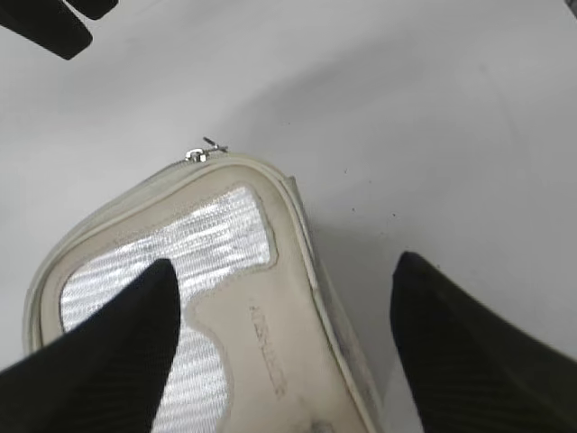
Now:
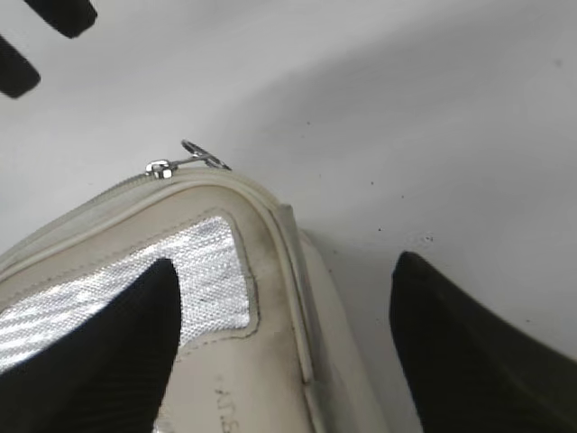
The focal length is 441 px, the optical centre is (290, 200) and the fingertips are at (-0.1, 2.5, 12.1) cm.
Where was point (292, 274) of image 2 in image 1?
[299, 222]
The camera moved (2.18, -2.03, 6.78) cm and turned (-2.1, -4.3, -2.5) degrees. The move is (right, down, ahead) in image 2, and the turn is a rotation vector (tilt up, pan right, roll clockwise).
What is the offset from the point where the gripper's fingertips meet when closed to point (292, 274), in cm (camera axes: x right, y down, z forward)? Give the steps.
Match in image 1: (299, 222)
Lens distortion: small
Corrected for the turn = (299, 222) rotated by (2.1, 4.3, 2.5) degrees = (332, 207)
Disparity in y = 207 - 274 = -67 px
Pixels from centre = 207 - 200 = 7 px
Depth = (focal length * move down - pixels from centre * move ahead) / disparity = (441 * (-2.03) - 7 * 6.78) / (-67) = (-895.23 - 47.46) / (-67) = -942.69 / (-67) = 14.1 cm
Right of the camera = (x - centre x) * depth / focal length = (292 - 290) * 14.1 / 441 = 0.1 cm
Down from the camera = (y - centre y) * depth / focal length = (274 - 200) * 14.1 / 441 = 2.4 cm
Offset = (right, down, depth) - fingertips = (0.1, 2.4, 14.1) - (-0.1, 2.5, 12.1) = (0.2, -0.1, 2.0) cm
Between the fingers? no
